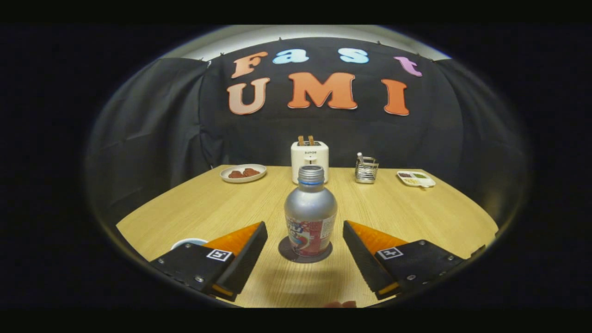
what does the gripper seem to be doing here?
It looks lined up to grasp the silver bottle, with its fingers open on either side.
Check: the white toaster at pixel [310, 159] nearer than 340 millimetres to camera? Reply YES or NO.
NO
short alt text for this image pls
Open gripper facing a silver bottle on a table
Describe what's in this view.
A fisheye view over a wooden table shows a silver bottle between two gripper fingers with orange parts. Behind it are a white toaster with bread in its slots, a plate of brown food, a small metal rack-like item and a small light-colored dish. A black curtain at the back carries big letters reading "Fast UMI".
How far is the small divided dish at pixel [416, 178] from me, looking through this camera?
507 millimetres
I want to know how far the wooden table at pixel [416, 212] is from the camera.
312 millimetres
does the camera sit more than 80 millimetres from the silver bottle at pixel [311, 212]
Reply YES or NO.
YES
